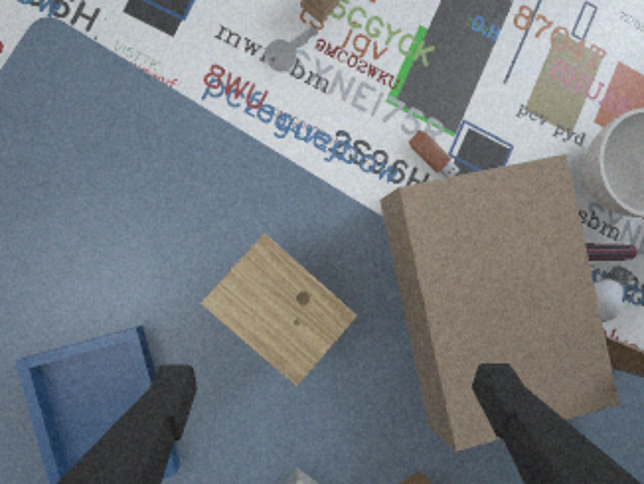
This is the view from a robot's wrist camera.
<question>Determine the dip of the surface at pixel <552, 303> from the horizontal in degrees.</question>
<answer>0</answer>
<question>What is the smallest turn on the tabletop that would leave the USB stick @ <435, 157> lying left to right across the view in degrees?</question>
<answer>42</answer>
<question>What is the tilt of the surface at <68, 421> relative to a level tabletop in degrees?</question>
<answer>1</answer>
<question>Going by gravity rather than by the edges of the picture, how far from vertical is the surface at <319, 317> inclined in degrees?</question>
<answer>90</answer>
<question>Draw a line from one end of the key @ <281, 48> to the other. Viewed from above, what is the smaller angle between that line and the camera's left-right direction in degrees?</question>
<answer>29</answer>
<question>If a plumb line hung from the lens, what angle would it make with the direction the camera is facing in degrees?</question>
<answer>9</answer>
